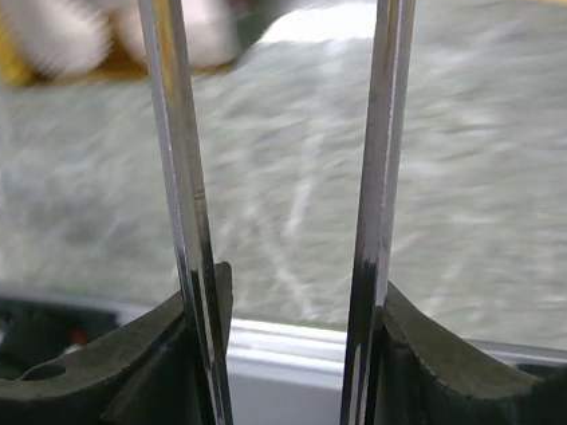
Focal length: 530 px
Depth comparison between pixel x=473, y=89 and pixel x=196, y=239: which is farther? pixel x=473, y=89
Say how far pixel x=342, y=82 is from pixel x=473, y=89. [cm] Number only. 7.8
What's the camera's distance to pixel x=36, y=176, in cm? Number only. 47.8
